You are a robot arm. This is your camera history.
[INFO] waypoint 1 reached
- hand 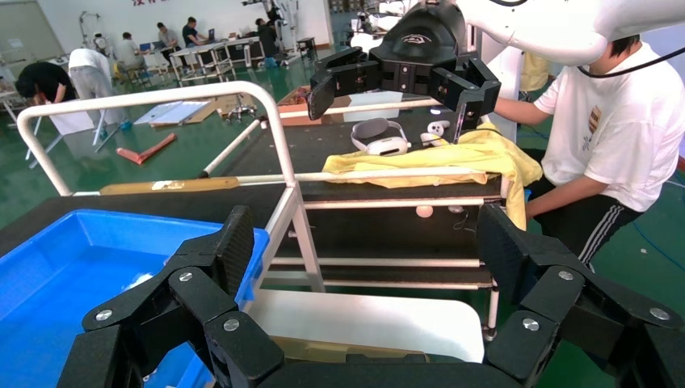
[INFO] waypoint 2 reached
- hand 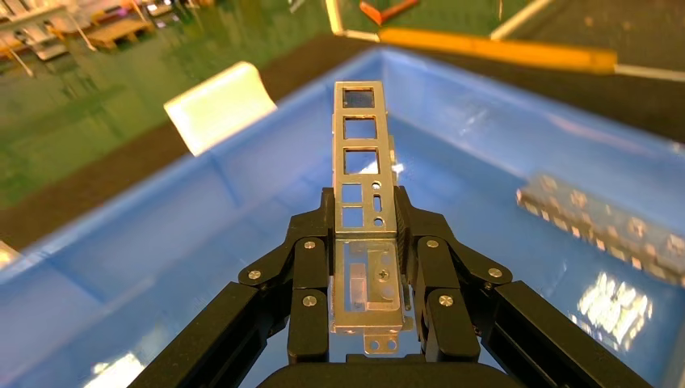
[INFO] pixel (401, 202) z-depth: 0.15 metres
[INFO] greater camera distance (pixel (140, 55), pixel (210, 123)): pixel (140, 55)
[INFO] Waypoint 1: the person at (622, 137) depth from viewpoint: 0.99 metres
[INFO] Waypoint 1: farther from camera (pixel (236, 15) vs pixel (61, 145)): pixel (236, 15)
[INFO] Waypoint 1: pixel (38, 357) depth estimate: 0.44 metres
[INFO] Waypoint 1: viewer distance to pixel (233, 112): 4.93 metres
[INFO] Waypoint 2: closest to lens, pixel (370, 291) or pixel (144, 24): pixel (370, 291)
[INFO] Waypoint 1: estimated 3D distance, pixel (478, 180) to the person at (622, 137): 0.40 metres
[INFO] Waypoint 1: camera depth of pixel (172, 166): 3.69 metres
